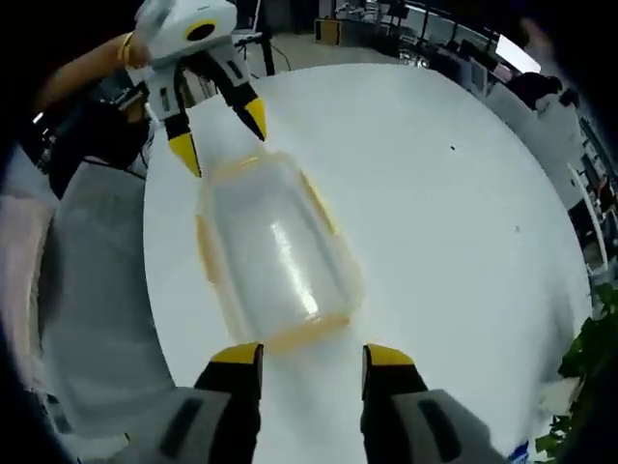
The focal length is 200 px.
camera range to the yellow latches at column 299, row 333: 199 millimetres.
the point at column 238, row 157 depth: 298 millimetres.
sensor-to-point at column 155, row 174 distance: 305 millimetres.
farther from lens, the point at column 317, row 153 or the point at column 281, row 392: The point at column 317, row 153.
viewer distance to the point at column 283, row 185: 270 millimetres.
